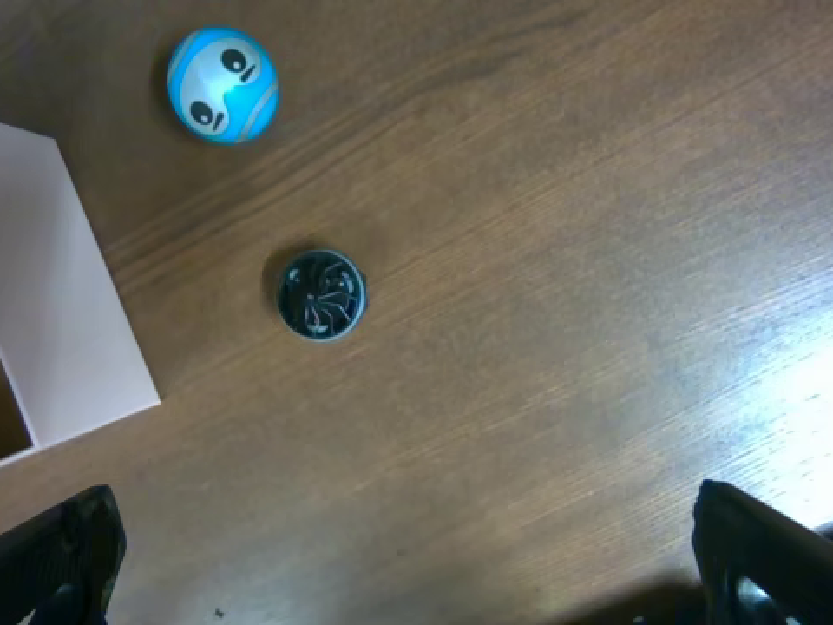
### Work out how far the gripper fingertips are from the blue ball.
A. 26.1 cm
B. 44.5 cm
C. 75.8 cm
A. 26.1 cm

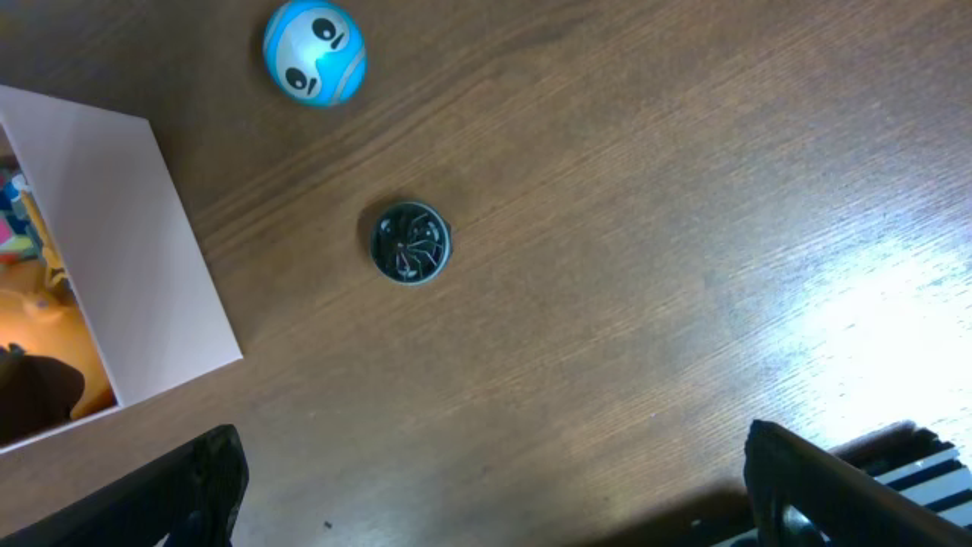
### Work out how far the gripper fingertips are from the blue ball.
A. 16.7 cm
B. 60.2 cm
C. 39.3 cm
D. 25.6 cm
D. 25.6 cm

